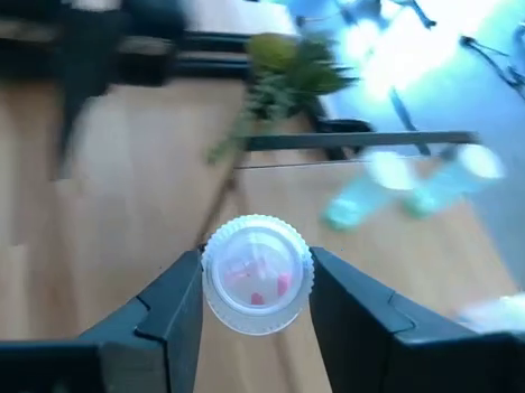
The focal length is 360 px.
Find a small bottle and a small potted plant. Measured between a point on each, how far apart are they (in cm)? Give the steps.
Small bottle: pixel (386, 180), depth ≈ 20.3 cm
Small potted plant: pixel (296, 73), depth ≈ 42.6 cm
Offset in the image plane ≈ 13.9 cm
Depth offset = 42.6 − 20.3 = 22.3 cm
Distance = √(offset in the image plane² + depth offset²) = √(13.9² + 22.3²) = 26.3 cm
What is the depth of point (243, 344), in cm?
34.3
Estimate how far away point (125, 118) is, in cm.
43.5
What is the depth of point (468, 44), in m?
2.538
